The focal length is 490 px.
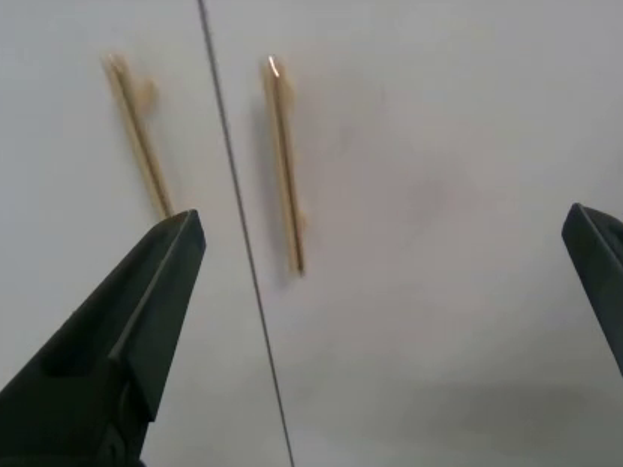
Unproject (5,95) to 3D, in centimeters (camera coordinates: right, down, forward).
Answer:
(-17.3, -7.8, 29.3)

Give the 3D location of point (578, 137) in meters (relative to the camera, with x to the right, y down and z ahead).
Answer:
(0.154, -0.055, 0.270)

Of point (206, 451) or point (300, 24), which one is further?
point (206, 451)

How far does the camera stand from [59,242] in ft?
1.228

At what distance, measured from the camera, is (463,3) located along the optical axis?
0.230 meters

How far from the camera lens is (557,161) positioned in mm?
283

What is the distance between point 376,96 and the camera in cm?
26.8

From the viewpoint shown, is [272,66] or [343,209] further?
[343,209]

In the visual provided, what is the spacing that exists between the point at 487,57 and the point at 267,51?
11.3 centimetres

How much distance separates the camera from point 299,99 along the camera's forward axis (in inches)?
10.80

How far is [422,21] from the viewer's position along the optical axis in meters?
0.237

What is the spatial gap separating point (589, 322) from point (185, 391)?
39.5 cm

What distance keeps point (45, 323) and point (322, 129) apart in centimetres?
32.3

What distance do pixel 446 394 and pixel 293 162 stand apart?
32.3cm

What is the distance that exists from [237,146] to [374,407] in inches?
13.39

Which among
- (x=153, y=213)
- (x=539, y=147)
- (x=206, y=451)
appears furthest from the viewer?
(x=206, y=451)

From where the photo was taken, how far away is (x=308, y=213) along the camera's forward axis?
0.332m

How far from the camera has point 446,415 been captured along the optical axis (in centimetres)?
51.4

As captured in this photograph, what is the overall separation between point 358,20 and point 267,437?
498 mm

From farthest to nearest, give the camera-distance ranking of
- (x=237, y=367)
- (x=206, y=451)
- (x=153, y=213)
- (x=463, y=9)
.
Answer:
(x=206, y=451) → (x=237, y=367) → (x=153, y=213) → (x=463, y=9)

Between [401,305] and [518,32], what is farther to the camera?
[401,305]

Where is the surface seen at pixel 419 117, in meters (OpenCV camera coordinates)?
(0.061, -0.065, 0.273)

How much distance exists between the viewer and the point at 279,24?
0.810 feet
